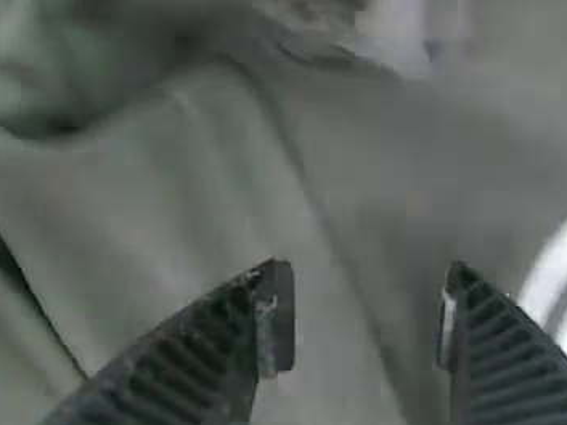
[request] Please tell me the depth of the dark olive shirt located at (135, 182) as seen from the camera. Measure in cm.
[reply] 14.1 cm
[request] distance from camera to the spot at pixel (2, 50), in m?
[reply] 0.134 m
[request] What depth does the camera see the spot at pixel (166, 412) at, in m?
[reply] 0.096 m
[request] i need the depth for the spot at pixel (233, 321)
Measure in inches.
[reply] 4.5 in
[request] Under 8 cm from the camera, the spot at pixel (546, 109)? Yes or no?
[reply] no
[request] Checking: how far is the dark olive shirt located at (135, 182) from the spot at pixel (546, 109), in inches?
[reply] 3.5 in
